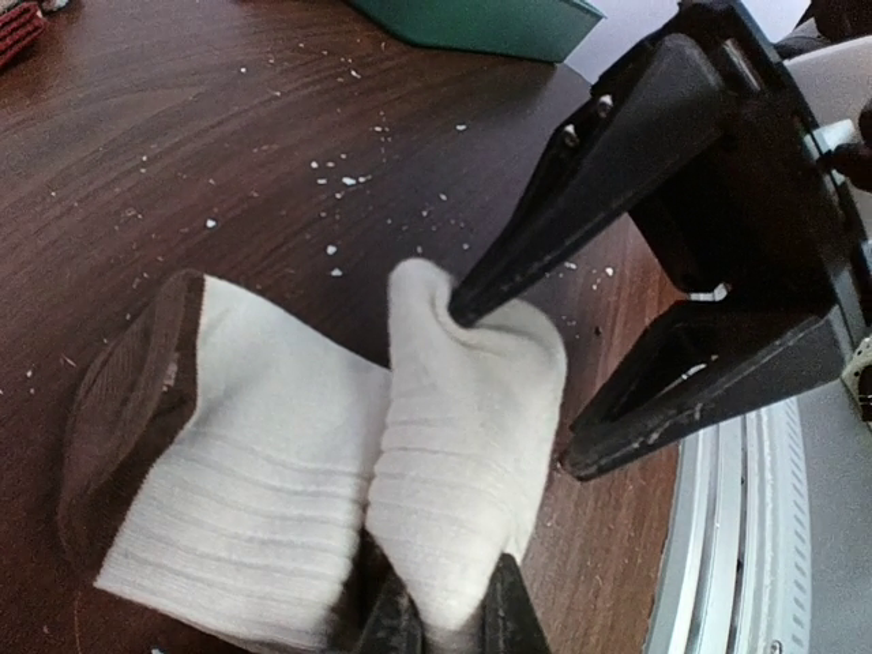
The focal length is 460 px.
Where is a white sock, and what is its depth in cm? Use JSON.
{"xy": [461, 469], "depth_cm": 8.5}
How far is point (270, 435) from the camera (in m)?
0.094
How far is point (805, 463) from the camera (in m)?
0.246
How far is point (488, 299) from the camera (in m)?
0.093
